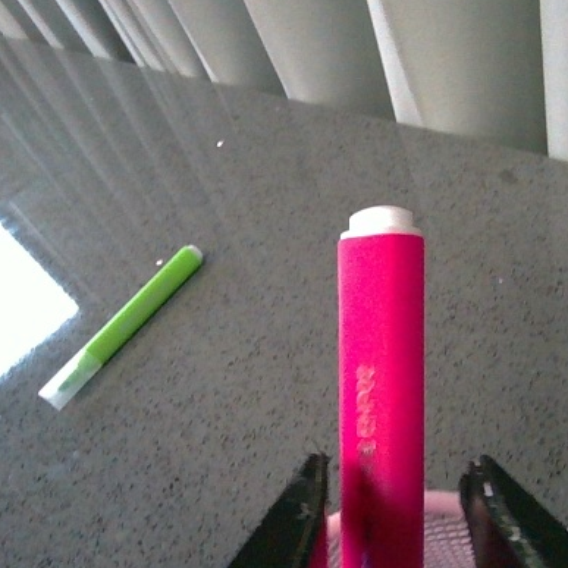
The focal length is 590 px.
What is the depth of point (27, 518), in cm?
29.8
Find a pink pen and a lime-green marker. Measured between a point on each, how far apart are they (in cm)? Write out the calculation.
Pink pen: pixel (382, 251), depth ≈ 9.6 cm
Lime-green marker: pixel (182, 266), depth ≈ 37.4 cm
Offset in the image plane ≈ 11.2 cm
Depth offset = 37.4 - 9.6 = 27.8 cm
Distance = √(offset in the image plane² + depth offset²) = √(11.2² + 27.8²) = 30.0 cm
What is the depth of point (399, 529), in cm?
9.5
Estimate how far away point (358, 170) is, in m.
0.397
